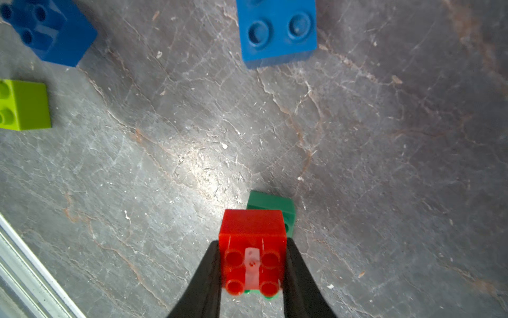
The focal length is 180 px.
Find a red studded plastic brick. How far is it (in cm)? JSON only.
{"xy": [253, 240], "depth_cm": 8.3}
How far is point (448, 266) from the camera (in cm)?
12.6
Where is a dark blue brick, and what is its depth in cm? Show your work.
Position in the image: (276, 23)
Opposite edges: (240, 34), (316, 30)
Apparent size = √((316 - 240)² + (34 - 30)²) = 76 px
Real size ≈ 3.2 cm
Distance = focal length × real size / apparent size = 180 × 3.2 / 76 = 7.6 cm
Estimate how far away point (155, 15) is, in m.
0.115
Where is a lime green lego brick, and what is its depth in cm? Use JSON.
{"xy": [262, 201], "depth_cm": 12.1}
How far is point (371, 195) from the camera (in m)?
0.122
